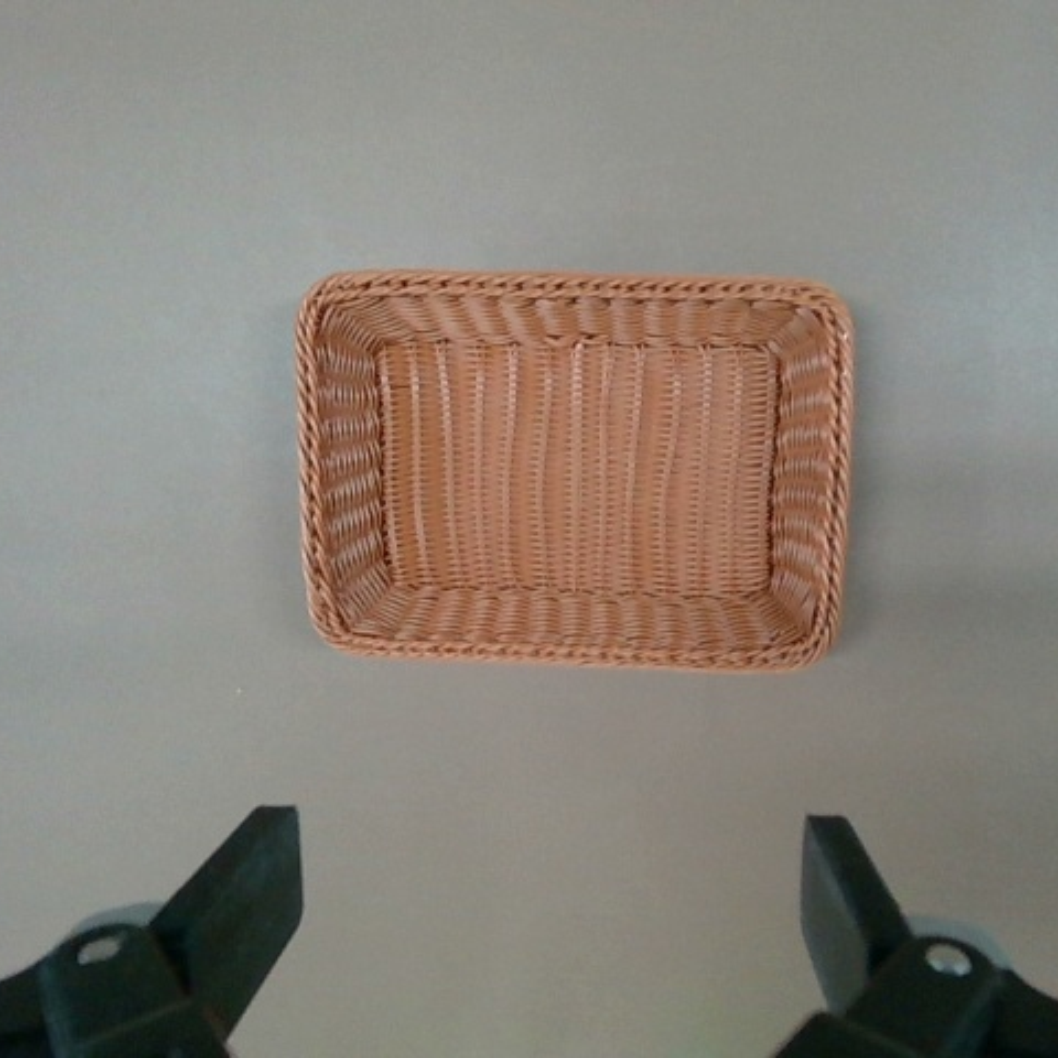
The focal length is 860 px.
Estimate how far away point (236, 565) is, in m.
0.61
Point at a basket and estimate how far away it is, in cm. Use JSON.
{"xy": [563, 468], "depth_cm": 59.2}
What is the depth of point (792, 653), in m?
0.55
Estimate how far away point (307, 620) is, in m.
0.62
